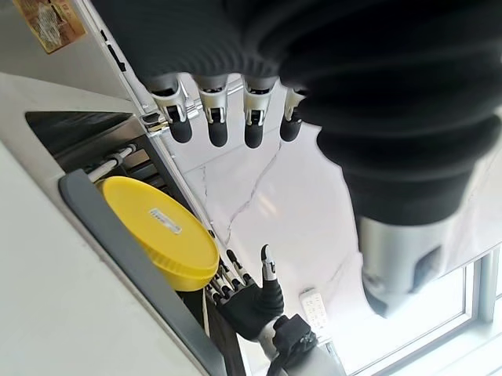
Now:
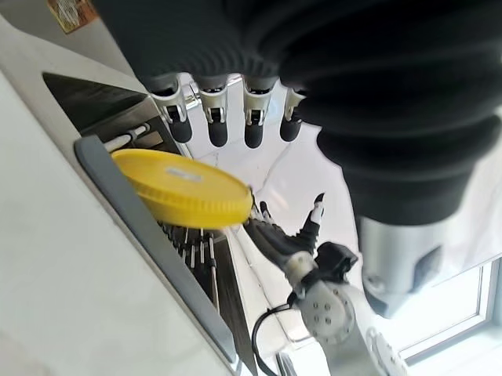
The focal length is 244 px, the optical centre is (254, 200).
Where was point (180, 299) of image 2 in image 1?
[170, 329]
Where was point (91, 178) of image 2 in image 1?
[77, 216]
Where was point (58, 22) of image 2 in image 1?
[39, 42]
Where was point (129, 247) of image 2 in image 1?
[116, 283]
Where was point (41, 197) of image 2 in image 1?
[27, 246]
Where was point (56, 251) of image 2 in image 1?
[44, 302]
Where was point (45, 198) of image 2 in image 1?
[31, 247]
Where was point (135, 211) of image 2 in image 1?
[122, 244]
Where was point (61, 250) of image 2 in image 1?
[49, 300]
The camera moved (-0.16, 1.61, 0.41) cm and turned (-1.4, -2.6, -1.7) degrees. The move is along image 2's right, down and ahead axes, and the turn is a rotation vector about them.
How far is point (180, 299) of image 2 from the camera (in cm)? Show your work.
In image 1: (170, 329)
Lens distortion: small
Corrected for the turn = (170, 329) rotated by (1.4, 2.6, 1.7) degrees = (180, 317)
Disparity in y = 317 - 299 = 18 px
Pixels from centre = 317 - 200 = 117 px
Depth = (focal length * move down - pixels from centre * move ahead) / disparity = (244 * 1.61 - 117 * 0.41) / 18 = (392.84 - 47.97) / 18 = 344.87 / 18 = 19.2 cm
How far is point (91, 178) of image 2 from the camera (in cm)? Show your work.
In image 1: (77, 216)
Lens distortion: small
Corrected for the turn = (77, 216) rotated by (1.4, 2.6, 1.7) degrees = (93, 205)
Disparity in y = 205 - 178 = 27 px
Pixels from centre = 205 - 200 = 5 px
Depth = (focal length * move down - pixels from centre * move ahead) / disparity = (244 * 1.61 - 5 * 0.41) / 27 = (392.84 - 2.05) / 27 = 390.79 / 27 = 14.5 cm
